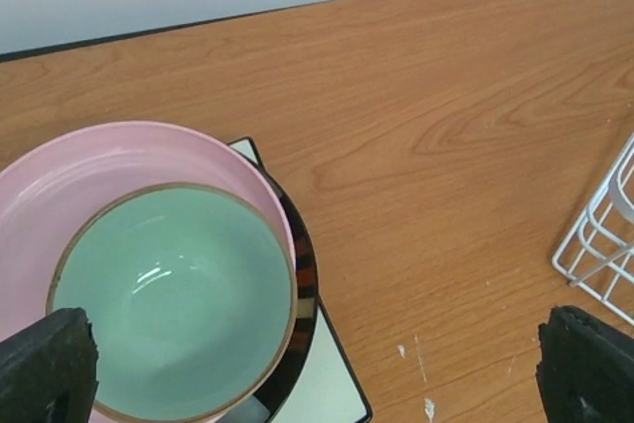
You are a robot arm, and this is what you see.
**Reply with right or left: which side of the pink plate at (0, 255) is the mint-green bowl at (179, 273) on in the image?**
right

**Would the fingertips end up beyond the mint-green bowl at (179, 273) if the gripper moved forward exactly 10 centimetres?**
no

